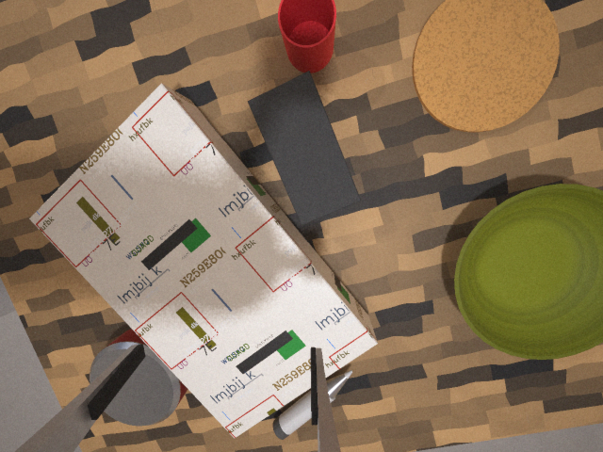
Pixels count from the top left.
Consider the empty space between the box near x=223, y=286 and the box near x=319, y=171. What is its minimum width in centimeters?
1.1 cm.

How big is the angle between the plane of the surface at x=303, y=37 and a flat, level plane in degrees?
0 degrees.

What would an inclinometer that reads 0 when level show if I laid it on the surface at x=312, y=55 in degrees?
90 degrees.

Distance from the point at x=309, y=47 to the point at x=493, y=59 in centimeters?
14.0 cm.

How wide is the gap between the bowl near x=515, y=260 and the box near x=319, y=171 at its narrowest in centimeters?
8.4 cm.

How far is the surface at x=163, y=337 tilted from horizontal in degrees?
0 degrees.

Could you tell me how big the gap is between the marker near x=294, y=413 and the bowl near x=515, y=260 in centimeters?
10.6 cm.

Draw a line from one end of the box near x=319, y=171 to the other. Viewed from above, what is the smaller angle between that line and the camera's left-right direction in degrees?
67 degrees.

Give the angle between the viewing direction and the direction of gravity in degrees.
11 degrees.

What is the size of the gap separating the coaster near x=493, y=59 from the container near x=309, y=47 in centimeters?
6.1 cm.

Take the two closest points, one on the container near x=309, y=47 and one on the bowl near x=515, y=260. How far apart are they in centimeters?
16.3 cm.

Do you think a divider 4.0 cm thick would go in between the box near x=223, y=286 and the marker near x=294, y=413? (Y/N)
N.

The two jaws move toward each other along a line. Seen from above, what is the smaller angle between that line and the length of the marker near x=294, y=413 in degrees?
45 degrees.

